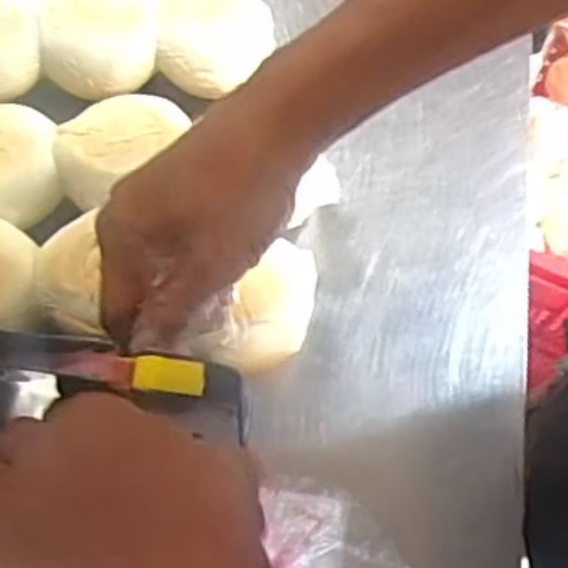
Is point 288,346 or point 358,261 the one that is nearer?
point 288,346

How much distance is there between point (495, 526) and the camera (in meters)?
0.48

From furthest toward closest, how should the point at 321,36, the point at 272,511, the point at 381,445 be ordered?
the point at 381,445 > the point at 272,511 > the point at 321,36

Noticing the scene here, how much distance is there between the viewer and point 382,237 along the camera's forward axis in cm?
53.3

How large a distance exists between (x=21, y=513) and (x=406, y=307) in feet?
0.93

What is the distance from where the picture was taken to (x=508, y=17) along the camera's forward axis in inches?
12.96

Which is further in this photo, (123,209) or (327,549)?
(327,549)

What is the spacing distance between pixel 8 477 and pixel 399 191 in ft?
1.05

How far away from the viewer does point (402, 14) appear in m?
0.32

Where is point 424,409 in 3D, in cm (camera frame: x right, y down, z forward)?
(8.0, 7.1, 49.5)

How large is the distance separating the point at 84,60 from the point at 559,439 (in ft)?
1.15

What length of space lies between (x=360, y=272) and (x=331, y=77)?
0.20 metres

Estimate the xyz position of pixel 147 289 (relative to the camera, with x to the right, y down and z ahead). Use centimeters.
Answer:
(-5.8, 0.2, 36.5)

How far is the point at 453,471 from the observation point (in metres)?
0.49

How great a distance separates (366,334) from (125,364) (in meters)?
0.20

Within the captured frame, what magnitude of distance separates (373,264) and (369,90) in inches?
7.74

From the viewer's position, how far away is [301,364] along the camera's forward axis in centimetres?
50.1

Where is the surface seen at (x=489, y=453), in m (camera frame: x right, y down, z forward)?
(0.115, 0.095, 0.493)

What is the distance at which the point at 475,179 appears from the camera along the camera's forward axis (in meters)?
0.55

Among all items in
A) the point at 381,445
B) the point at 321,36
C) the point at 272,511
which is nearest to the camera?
the point at 321,36

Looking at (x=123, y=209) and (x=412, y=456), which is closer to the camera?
(x=123, y=209)

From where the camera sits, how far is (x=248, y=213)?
0.34 meters

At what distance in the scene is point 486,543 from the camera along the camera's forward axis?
47.6 cm
